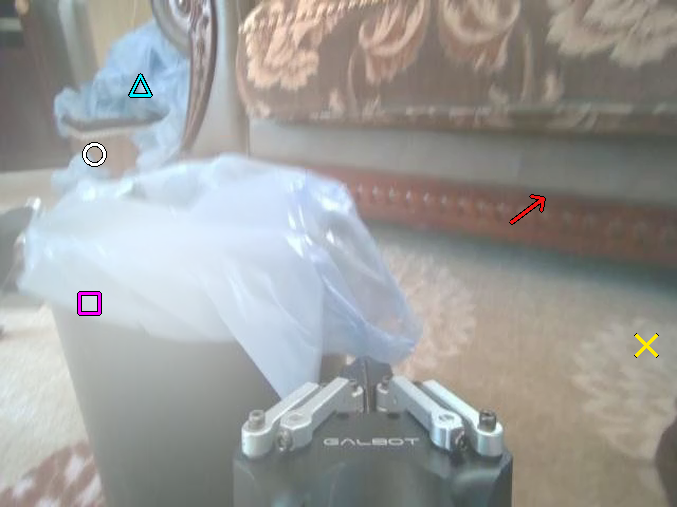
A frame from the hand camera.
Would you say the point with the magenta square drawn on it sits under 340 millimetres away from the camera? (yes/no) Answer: Yes.
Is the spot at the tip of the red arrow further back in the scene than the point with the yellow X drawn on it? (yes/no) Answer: Yes.
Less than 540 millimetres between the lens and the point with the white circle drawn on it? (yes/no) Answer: No.
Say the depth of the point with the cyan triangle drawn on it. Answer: 1332 millimetres.
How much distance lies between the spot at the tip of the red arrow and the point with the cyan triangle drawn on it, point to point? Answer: 1418 millimetres.
